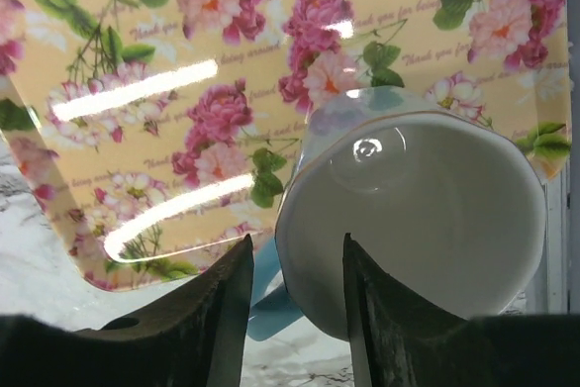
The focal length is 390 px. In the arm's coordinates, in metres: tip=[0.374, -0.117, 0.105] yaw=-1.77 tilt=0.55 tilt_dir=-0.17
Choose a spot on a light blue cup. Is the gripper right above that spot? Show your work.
Light blue cup: at (388, 159)
Spot straight below the gripper: (297, 248)
Gap right in the picture ≈ 0.046 m
Gap up in the picture ≈ 0.016 m
Picture right, in the arm's axes = (cos(yaw), sin(yaw)) = (cos(-1.77), sin(-1.77)) = (-0.198, -0.980)
Picture up, in the arm's axes = (-sin(yaw), cos(yaw)) = (0.980, -0.198)
Move = gap right × picture right + gap up × picture up = 0.046 × (-0.198, -0.980) + 0.016 × (0.980, -0.198) = (0.007, -0.048) m
New position = tip + move = (0.374, -0.117) + (0.007, -0.048) = (0.381, -0.165) m
Distance to move = √(0.007² + (-0.048)²) = 0.049 m
Lined up (within 0.02 m)? 0.049 ≥ 0.02, so no
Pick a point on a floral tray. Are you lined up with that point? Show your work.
Floral tray: at (159, 83)
Spot straight below the gripper: (297, 248)
Gap right in the picture ≈ -0.078 m
Gap up in the picture ≈ 0.059 m
Picture right, in the arm's axes = (cos(yaw), sin(yaw)) = (cos(-1.77), sin(-1.77)) = (-0.198, -0.980)
Picture up, in the arm's axes = (-sin(yaw), cos(yaw)) = (0.980, -0.198)
Move = gap right × picture right + gap up × picture up = -0.078 × (-0.198, -0.980) + 0.059 × (0.980, -0.198) = (0.073, 0.065) m
New position = tip + move = (0.374, -0.117) + (0.073, 0.065) = (0.447, -0.052) m
Distance to move = √(0.073² + 0.065²) = 0.098 m
Lined up (within 0.02 m)? 0.098 ≥ 0.02, so no
